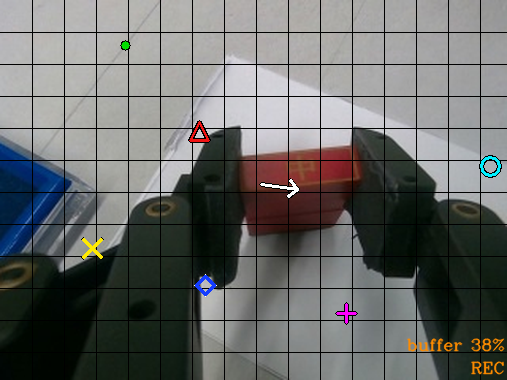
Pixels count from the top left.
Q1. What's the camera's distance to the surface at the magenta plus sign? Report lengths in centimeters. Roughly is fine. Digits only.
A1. 12

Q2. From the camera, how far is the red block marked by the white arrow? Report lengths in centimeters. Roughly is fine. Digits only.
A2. 10

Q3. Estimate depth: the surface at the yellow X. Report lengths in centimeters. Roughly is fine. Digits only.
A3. 13

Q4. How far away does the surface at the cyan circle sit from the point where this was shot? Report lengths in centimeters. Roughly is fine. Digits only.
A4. 13

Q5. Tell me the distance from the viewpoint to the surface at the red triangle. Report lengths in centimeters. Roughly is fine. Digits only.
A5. 15

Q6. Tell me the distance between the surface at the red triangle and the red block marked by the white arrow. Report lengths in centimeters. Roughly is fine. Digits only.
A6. 6

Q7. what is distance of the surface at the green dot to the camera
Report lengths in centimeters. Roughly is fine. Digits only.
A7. 17

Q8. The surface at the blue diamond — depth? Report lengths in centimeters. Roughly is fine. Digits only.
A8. 12

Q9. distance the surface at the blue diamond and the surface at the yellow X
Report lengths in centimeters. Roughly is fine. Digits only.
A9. 5

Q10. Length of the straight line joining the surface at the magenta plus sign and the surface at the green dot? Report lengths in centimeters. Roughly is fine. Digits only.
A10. 15

